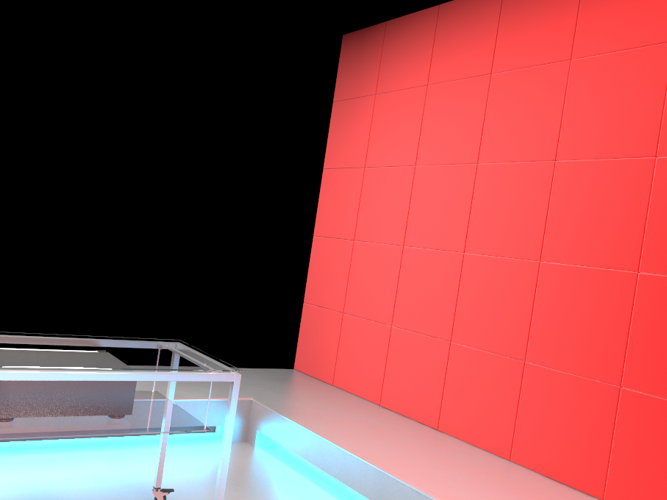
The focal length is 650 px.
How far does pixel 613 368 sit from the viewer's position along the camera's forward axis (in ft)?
9.36

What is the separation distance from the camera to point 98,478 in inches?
113

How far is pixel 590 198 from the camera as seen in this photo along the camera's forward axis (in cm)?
305

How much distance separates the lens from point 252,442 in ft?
12.0

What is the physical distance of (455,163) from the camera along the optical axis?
148 inches

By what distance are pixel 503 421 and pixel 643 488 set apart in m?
0.74

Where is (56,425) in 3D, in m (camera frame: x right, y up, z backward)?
(-0.86, -0.55, -2.02)

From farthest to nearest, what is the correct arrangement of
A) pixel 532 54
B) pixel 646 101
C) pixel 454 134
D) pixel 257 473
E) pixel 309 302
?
pixel 309 302 → pixel 454 134 → pixel 532 54 → pixel 257 473 → pixel 646 101

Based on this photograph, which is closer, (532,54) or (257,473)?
(257,473)

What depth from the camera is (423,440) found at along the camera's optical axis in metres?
3.37

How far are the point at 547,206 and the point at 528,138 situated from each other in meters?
0.39

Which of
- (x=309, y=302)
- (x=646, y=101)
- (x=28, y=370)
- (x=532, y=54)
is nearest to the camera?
(x=28, y=370)

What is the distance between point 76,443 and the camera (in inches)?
129

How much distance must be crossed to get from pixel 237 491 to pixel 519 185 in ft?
6.72

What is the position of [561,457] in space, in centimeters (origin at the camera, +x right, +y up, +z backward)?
(105, -96, -300)

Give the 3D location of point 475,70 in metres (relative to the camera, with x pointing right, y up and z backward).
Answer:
(0.81, 1.02, -3.73)

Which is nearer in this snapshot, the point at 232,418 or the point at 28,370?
the point at 28,370

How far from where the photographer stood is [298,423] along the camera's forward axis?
3.33 m

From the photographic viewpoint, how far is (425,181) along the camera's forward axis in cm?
395

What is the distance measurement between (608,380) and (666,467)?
41 cm

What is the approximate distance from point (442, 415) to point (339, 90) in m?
2.46

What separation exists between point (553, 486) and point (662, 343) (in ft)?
2.63
